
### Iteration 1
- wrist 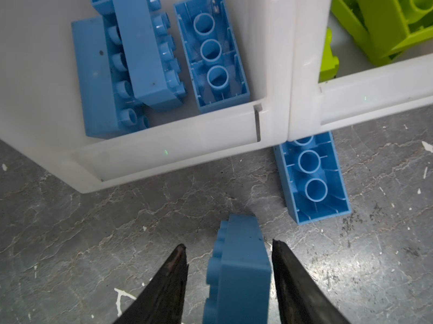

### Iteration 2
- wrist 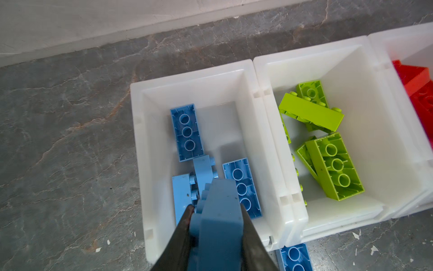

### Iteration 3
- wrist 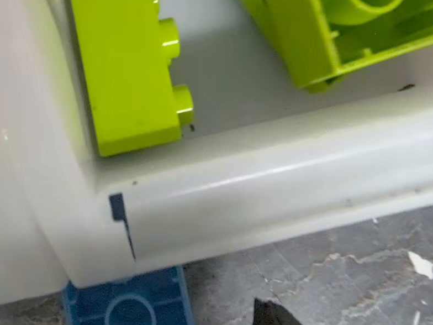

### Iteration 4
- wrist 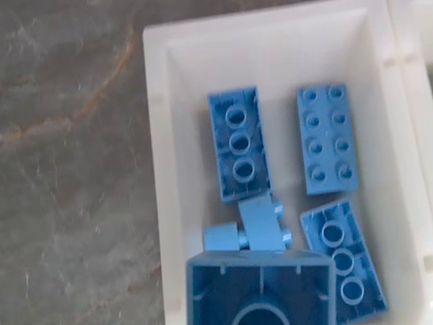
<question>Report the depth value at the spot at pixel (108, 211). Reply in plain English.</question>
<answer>The distance from the camera to the spot at pixel (108, 211) is 25.6 centimetres.</answer>
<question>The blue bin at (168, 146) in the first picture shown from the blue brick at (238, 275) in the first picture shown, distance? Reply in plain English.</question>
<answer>The straight-line distance between the blue bin at (168, 146) in the first picture shown and the blue brick at (238, 275) in the first picture shown is 6.2 centimetres.</answer>
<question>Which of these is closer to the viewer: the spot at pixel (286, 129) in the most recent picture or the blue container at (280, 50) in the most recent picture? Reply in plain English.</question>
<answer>Measured from the camera, the closer of the spot at pixel (286, 129) in the most recent picture and the blue container at (280, 50) in the most recent picture is the blue container at (280, 50) in the most recent picture.</answer>
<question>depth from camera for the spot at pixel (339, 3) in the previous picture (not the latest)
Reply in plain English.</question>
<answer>Relative to the camera, the spot at pixel (339, 3) in the previous picture (not the latest) sits at a depth of 9.2 centimetres.</answer>
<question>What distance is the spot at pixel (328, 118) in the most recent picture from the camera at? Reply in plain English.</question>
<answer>The camera sees the spot at pixel (328, 118) in the most recent picture at a depth of 22.2 centimetres.</answer>
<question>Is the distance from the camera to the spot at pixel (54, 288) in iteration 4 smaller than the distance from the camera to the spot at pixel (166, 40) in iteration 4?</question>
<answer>no</answer>
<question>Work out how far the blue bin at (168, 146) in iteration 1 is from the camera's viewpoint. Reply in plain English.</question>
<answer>The blue bin at (168, 146) in iteration 1 lies at roughly 9.3 centimetres from the camera.</answer>
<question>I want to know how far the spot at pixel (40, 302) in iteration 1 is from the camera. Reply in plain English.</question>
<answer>Relative to the camera, the spot at pixel (40, 302) in iteration 1 sits at a depth of 15.0 centimetres.</answer>
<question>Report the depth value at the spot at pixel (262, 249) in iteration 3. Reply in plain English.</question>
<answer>The distance between the lens and the spot at pixel (262, 249) in iteration 3 is 12.7 centimetres.</answer>
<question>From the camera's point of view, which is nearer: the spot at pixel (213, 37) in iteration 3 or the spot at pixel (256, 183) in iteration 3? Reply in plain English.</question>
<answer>Between the spot at pixel (213, 37) in iteration 3 and the spot at pixel (256, 183) in iteration 3, the one closer to the camera is the spot at pixel (256, 183) in iteration 3.</answer>
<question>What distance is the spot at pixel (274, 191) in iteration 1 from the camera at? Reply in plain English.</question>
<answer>The distance from the camera to the spot at pixel (274, 191) in iteration 1 comes out to 12.7 centimetres.</answer>
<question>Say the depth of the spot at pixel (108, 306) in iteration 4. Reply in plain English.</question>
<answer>As far as I can tell, the spot at pixel (108, 306) in iteration 4 is 24.0 centimetres from the camera.</answer>
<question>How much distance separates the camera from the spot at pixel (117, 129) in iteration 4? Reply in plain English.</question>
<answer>From where the picture was taken, the spot at pixel (117, 129) in iteration 4 is about 27.0 centimetres away.</answer>
